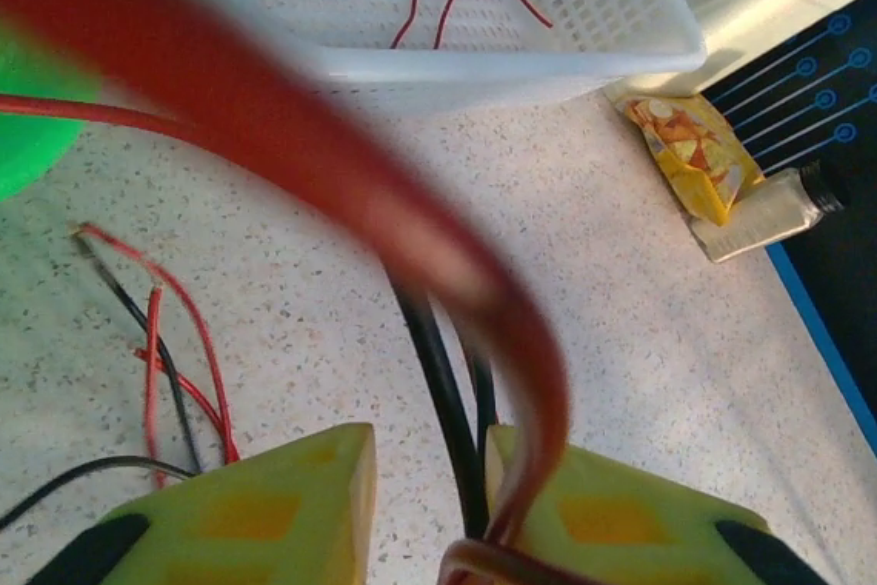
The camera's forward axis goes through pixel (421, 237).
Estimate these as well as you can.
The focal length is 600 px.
Question: Tell me the x, y and z of the yellow snack packet as seen from the camera, in millimeters, with x right, y down, z forward.
Answer: [223, -66, 476]

